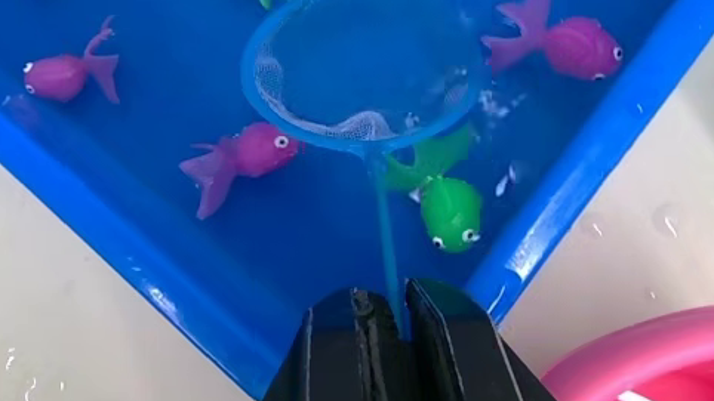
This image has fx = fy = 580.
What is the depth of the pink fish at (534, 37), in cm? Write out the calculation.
Real size: about 3.7 cm
Endpoints: (498, 6), (584, 79)
Apparent size = sqrt((584 - 498)^2 + (79 - 6)^2) = 113 px
Depth = focal length * real size / apparent size = 580 * 3.7 / 113 = 19.0 cm
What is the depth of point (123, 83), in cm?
21.3
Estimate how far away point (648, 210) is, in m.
0.20
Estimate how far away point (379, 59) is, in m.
0.18
